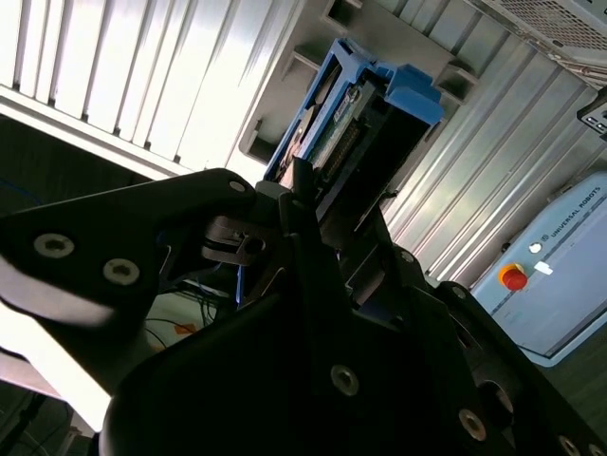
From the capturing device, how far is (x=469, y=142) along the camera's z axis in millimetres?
469

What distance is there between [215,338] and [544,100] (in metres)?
0.511

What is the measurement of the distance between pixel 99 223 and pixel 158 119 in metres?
0.425

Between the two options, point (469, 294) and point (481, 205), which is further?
point (481, 205)

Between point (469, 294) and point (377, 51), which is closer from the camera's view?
point (469, 294)

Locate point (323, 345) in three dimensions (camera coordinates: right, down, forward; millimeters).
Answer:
(4, 23, 71)

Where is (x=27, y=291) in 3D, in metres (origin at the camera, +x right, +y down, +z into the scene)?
(-0.047, 0.011, 0.064)

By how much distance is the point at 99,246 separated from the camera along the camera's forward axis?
0.237 feet

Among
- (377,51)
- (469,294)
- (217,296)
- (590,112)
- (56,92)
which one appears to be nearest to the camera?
(469,294)

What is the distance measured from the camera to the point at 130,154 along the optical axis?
1.598 ft

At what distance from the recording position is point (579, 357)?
6.570 feet

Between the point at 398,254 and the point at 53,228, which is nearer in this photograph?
the point at 53,228

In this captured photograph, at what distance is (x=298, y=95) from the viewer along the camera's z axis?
0.436 meters

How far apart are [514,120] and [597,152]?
124mm

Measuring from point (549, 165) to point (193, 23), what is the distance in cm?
46.9

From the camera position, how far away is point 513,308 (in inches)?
21.89

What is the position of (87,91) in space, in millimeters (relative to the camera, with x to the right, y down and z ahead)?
(-256, -160, 443)

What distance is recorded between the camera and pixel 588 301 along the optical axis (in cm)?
56.0

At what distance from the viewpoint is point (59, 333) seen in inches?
2.60

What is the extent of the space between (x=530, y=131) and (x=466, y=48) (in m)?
0.137

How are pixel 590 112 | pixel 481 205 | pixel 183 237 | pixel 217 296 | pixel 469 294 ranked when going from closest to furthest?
pixel 183 237, pixel 469 294, pixel 590 112, pixel 481 205, pixel 217 296

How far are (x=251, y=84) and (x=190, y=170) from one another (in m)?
0.139

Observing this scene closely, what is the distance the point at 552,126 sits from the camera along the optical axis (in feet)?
1.504
